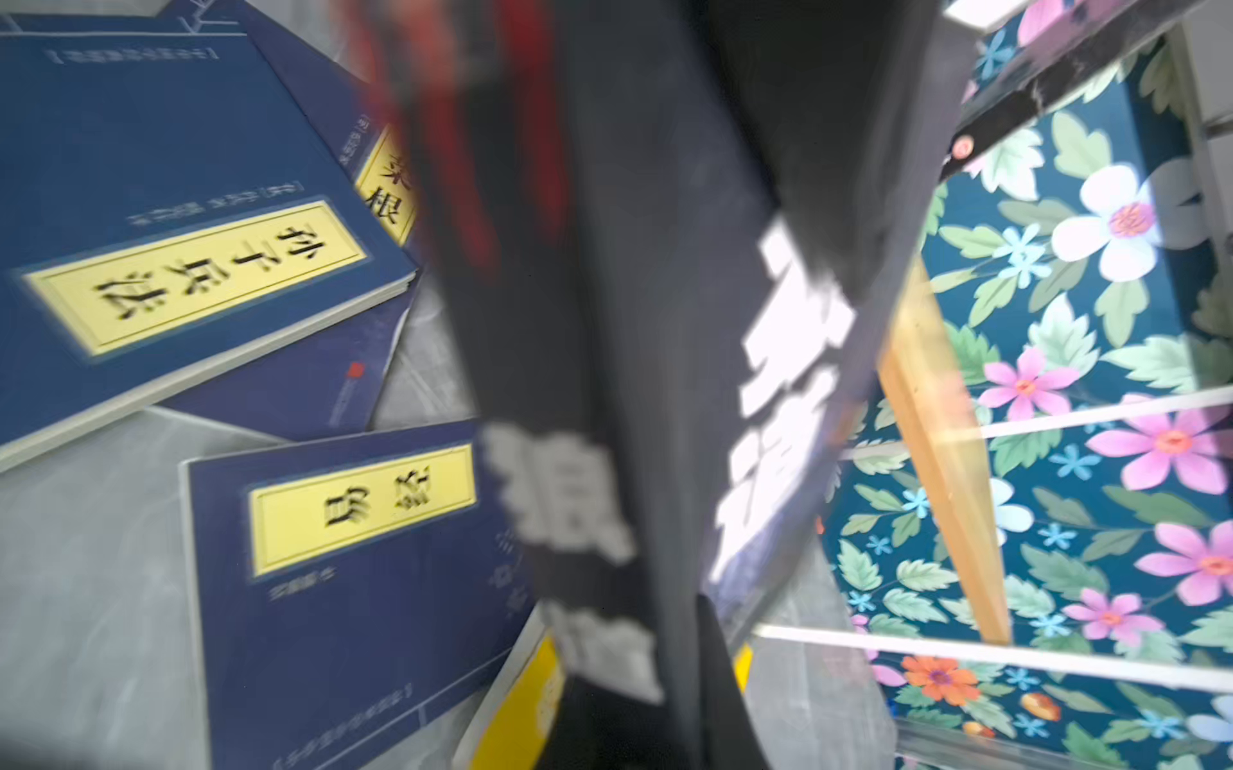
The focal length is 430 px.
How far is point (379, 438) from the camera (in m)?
0.200
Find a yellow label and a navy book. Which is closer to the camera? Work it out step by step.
Yellow label: at (130, 292), depth ~ 15.2 cm
Navy book: at (366, 602), depth ~ 19.2 cm
Compare the depths: 15.2 < 19.2
Closer to the camera: yellow label
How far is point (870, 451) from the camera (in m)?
0.529
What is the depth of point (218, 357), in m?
0.163
